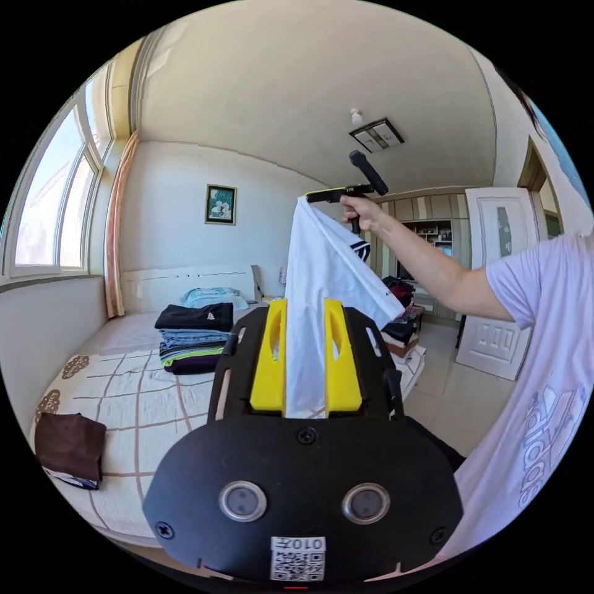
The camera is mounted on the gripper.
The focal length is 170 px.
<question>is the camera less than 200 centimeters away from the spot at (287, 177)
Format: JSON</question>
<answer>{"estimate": false}</answer>
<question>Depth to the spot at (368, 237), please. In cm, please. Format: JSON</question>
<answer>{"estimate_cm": 431.6}</answer>
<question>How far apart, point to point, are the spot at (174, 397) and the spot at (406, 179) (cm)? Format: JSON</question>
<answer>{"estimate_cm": 476.1}</answer>
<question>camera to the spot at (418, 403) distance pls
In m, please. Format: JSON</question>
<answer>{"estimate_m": 1.233}</answer>
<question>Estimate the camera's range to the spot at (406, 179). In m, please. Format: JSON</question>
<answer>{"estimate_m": 2.771}</answer>
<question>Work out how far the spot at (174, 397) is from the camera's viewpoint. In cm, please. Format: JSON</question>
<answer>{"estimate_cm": 54.5}</answer>
